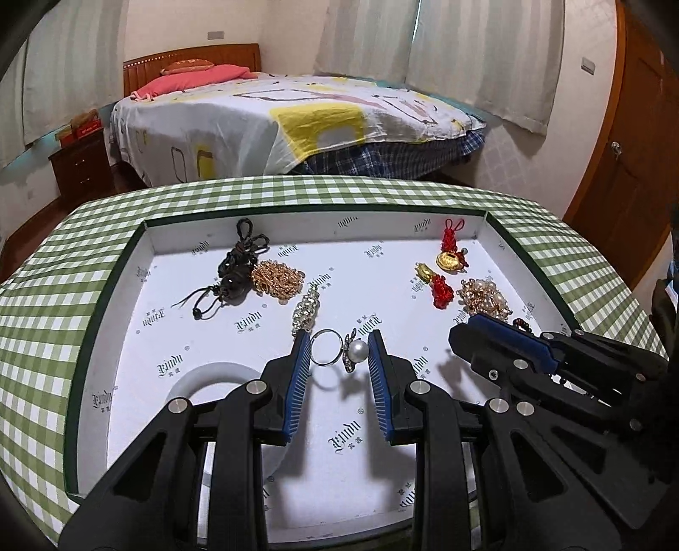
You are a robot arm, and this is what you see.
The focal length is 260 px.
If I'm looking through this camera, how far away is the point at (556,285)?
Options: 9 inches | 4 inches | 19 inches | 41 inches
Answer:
9 inches
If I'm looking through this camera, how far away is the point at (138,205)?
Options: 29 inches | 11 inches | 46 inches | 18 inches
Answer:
11 inches
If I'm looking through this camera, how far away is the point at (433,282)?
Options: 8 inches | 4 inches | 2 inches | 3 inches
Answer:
8 inches
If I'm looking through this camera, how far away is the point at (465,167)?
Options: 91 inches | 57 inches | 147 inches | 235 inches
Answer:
57 inches
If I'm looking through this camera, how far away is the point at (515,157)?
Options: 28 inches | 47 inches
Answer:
47 inches
